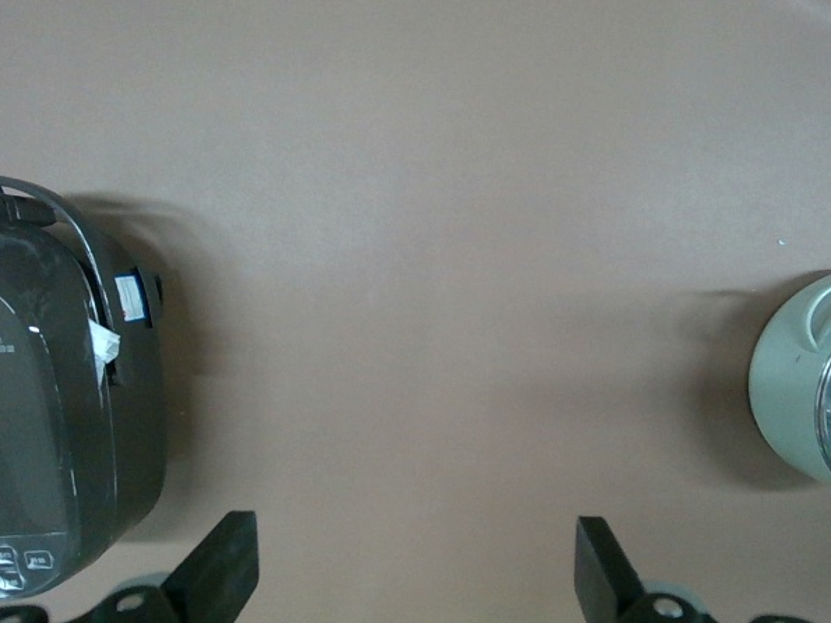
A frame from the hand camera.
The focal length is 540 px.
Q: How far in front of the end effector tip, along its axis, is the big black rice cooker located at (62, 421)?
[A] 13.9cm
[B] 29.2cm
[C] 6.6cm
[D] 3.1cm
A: B
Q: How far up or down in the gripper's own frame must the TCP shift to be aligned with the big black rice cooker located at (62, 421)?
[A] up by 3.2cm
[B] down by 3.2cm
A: B
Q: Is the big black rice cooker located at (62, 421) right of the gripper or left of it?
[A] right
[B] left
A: B
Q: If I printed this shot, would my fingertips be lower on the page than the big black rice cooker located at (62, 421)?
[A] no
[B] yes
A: B
